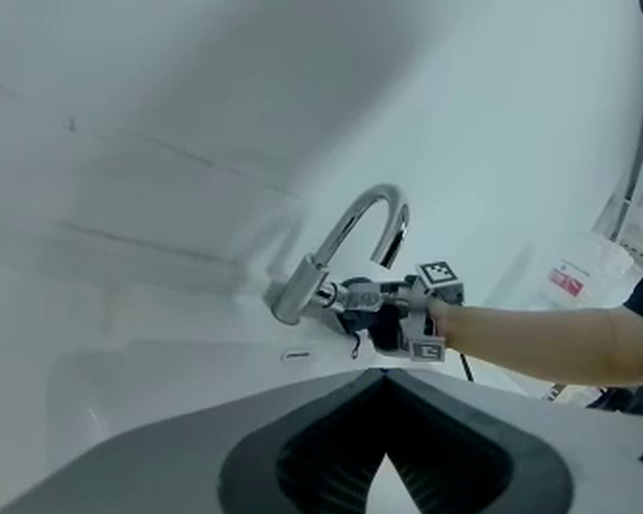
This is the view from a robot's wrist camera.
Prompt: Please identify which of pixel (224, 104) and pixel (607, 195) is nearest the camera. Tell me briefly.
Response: Closer: pixel (224, 104)

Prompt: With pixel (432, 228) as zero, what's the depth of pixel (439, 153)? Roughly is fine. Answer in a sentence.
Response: That's about -125 mm.

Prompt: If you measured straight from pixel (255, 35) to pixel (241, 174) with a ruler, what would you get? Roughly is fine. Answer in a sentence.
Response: It comes to 167 mm.

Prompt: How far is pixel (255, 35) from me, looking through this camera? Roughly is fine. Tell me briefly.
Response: 275 mm or so.

